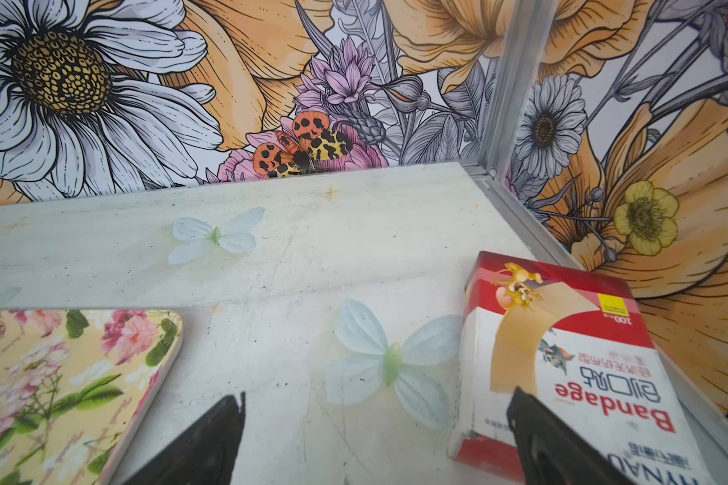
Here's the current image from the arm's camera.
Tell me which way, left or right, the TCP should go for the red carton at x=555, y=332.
right
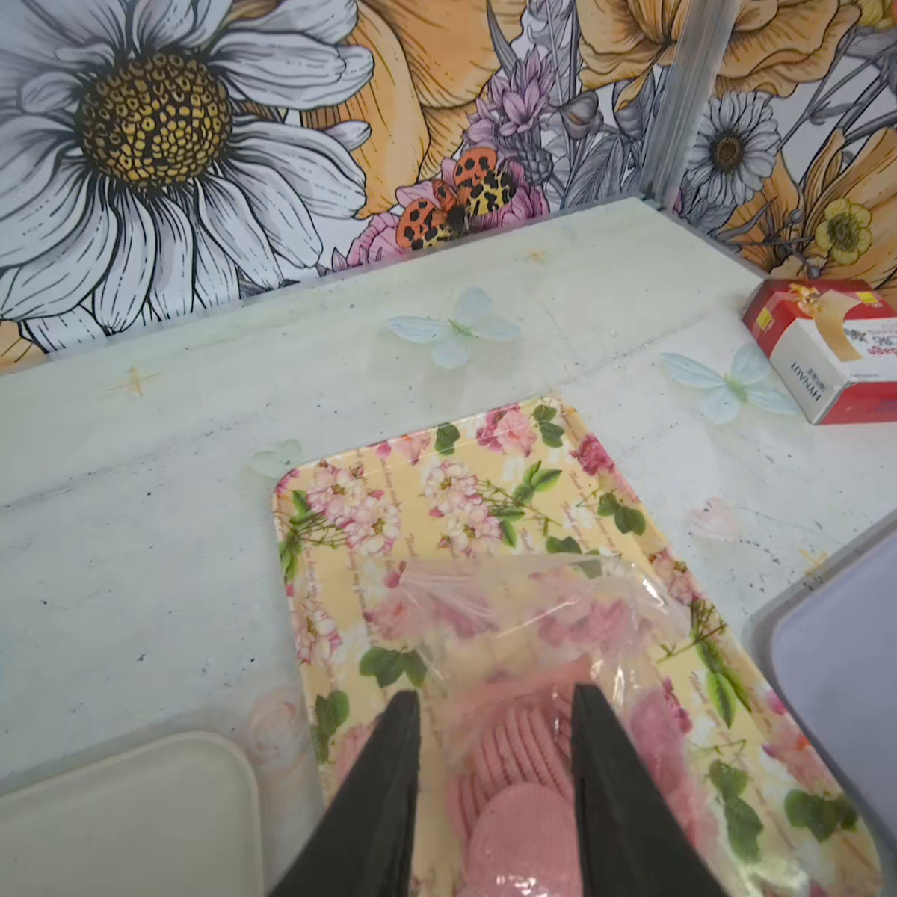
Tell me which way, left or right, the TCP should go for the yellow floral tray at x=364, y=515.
left
